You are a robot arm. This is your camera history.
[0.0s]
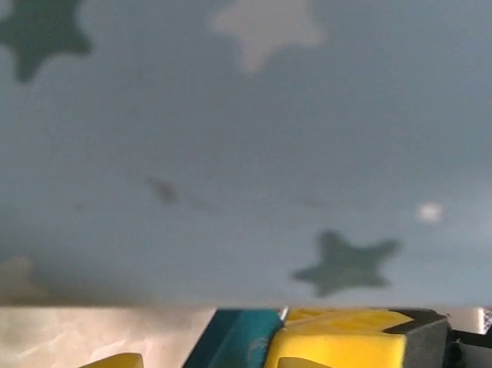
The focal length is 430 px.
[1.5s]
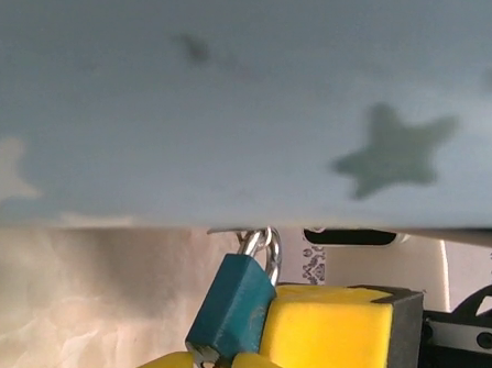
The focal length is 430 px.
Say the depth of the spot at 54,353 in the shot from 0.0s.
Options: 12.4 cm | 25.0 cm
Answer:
12.4 cm
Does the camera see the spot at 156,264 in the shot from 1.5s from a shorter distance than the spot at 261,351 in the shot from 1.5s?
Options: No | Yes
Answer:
No
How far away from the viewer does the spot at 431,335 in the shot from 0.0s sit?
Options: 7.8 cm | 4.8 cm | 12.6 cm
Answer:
12.6 cm
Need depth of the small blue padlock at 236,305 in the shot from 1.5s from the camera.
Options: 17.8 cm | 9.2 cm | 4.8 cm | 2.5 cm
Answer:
9.2 cm
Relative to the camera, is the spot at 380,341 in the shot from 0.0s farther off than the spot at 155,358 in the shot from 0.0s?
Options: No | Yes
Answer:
No
